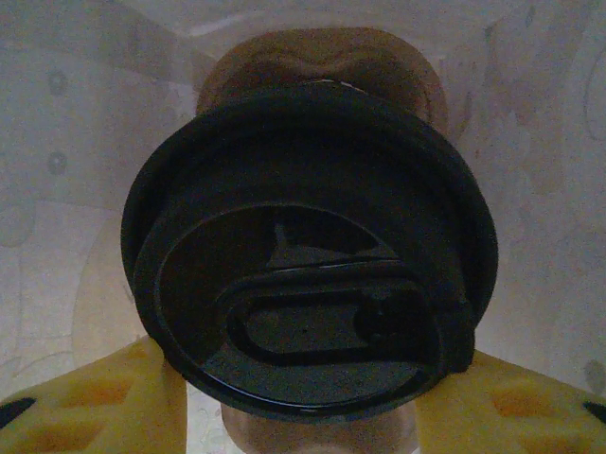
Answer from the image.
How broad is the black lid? Around 8.0 cm across.
